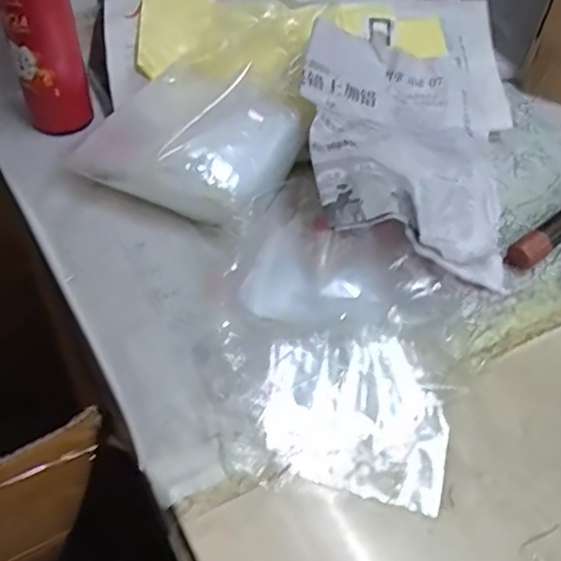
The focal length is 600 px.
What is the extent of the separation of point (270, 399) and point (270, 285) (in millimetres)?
99

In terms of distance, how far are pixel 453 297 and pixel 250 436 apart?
21.7cm

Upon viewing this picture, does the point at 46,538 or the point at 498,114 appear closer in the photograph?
the point at 46,538

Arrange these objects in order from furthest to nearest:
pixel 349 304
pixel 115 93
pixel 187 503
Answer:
pixel 115 93 > pixel 349 304 > pixel 187 503

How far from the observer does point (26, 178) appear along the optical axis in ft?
1.94

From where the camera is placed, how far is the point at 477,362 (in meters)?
0.48

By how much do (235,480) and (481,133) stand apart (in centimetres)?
45.8

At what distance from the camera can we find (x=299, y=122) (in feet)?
1.94

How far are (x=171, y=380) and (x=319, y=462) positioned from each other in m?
0.12

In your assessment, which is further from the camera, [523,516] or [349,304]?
[349,304]

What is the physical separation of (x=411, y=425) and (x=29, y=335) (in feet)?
1.83

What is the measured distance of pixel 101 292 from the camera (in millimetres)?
501

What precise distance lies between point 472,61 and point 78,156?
0.45 meters

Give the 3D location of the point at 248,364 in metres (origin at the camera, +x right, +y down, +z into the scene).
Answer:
(-0.024, 0.063, 0.447)

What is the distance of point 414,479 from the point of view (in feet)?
1.34

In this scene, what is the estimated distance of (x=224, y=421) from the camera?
1.387ft

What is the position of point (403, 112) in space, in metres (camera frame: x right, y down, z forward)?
(0.134, -0.182, 0.660)

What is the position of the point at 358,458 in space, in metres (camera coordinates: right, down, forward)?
(0.054, 0.123, 0.415)

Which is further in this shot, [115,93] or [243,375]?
[115,93]

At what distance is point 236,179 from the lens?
0.53 meters

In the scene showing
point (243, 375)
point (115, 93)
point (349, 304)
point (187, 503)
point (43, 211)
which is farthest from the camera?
point (115, 93)

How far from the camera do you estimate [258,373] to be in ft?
1.46

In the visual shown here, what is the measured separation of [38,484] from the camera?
1.478 ft
